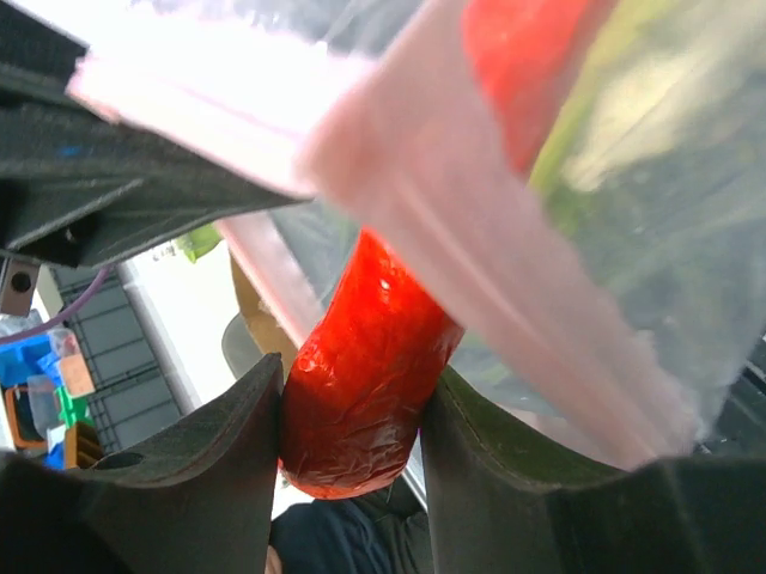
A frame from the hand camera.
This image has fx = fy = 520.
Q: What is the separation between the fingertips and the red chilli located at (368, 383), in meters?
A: 0.046 meters.
